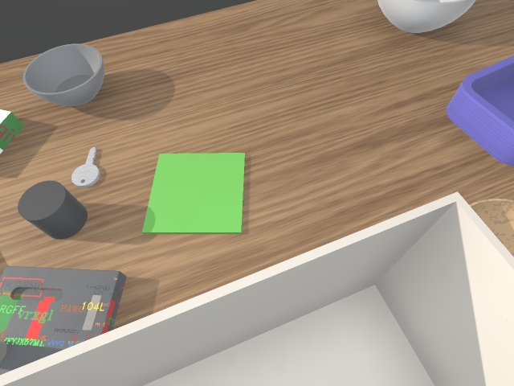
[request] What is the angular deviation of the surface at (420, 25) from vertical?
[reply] About 34°
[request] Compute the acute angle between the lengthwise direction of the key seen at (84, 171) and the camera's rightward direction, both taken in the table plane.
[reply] About 69°
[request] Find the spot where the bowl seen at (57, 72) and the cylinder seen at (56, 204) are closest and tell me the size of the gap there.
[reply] About 4.2 in
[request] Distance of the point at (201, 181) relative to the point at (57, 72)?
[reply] About 9.1 in
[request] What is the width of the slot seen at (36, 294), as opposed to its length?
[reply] About 0.4 in
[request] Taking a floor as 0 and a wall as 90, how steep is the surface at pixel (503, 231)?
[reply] About 61°
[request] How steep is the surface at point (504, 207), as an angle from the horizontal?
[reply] About 77°
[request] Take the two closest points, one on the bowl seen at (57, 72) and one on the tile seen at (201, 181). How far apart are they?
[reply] About 4.2 in
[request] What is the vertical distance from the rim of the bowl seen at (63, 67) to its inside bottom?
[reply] About 1.1 in
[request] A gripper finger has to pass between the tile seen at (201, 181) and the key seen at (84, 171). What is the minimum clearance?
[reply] About 2.2 in
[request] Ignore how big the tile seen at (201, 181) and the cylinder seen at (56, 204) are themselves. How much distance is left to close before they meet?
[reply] About 2.1 in
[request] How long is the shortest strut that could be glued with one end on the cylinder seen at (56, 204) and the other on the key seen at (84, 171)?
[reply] About 0.6 in
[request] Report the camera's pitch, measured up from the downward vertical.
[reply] About 31°
